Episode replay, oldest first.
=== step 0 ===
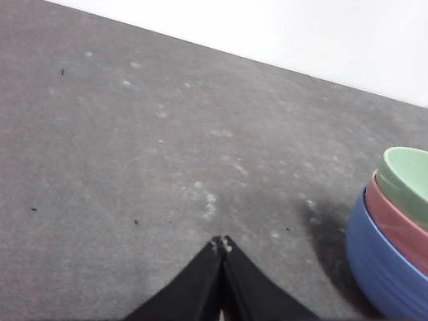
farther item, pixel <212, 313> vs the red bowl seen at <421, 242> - the red bowl seen at <421, 242>
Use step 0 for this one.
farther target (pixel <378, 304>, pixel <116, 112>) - pixel <116, 112>
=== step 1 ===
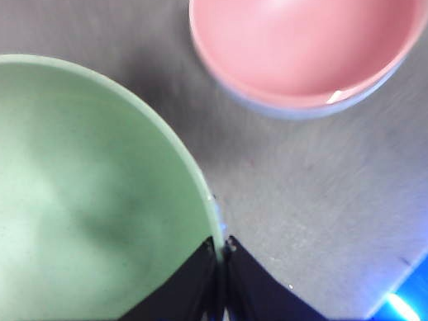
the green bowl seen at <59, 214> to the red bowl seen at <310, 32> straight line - 25.9 cm
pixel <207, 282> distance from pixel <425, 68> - 30.7 cm
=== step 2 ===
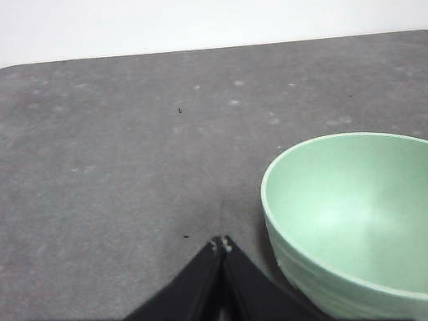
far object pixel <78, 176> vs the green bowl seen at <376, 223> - pixel <78, 176>
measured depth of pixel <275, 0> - 73.7 cm
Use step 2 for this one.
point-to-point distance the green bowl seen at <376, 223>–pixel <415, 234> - 2.8 cm
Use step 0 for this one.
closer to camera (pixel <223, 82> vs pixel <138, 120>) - pixel <138, 120>
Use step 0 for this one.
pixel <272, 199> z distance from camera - 39.9 cm
